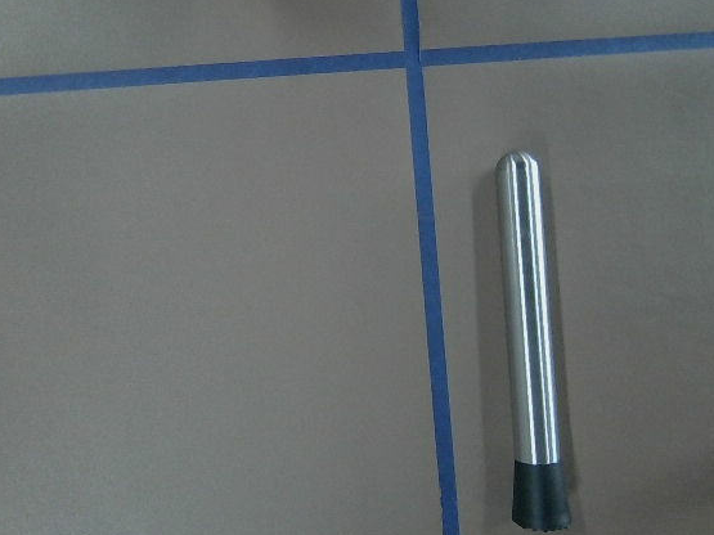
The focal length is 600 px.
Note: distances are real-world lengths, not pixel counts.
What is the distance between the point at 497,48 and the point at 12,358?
0.33 meters

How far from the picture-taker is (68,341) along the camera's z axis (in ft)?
1.12

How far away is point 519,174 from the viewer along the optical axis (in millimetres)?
337

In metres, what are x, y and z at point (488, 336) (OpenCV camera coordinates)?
(0.077, 0.040, 0.351)

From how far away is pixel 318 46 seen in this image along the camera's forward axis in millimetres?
348

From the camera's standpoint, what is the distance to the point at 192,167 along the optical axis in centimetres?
34.5

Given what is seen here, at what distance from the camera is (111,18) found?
0.34 metres

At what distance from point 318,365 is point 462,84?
0.18m

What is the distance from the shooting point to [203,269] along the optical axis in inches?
13.60

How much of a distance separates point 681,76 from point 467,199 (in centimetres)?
14.8

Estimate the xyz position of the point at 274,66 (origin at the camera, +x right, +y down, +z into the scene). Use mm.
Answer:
(-48, -117, 346)

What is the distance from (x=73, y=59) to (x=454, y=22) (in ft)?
0.73

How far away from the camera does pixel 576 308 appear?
353mm

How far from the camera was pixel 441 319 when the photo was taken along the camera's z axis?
13.78 inches

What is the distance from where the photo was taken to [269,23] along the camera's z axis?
0.35 m

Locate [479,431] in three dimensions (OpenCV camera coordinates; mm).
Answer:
(72, 96, 351)

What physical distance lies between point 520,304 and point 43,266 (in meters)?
0.27

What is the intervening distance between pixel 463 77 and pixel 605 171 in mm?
100
